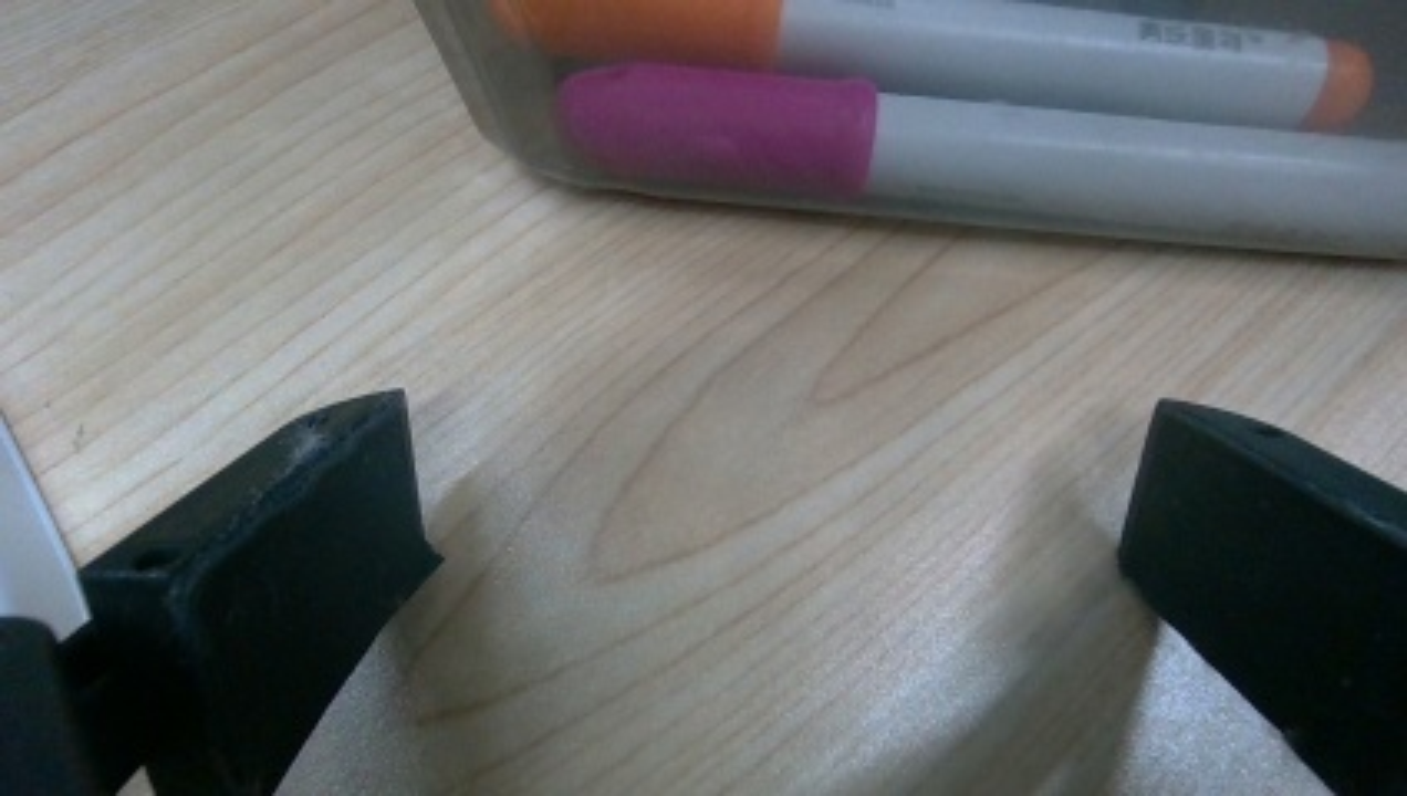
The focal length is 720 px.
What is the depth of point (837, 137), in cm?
10.3
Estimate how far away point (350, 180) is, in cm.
12.4
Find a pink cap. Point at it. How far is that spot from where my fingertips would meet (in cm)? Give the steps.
Where the fingertips would meet: pixel (765, 446), depth ≈ 11.4 cm
Pink cap: pixel (715, 131), depth ≈ 10.5 cm
Forward = object depth - fingertip depth = 10.5 - 11.4 = -0.9 cm
Right of the fingertips ≈ -0.8 cm
Down from the fingertips ≈ -4.6 cm
Total distance = √(forward² + right² + down²) = √((-0.9)² + (-0.8)² + (-4.6)²) = 4.8 cm
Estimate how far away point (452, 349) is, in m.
0.111
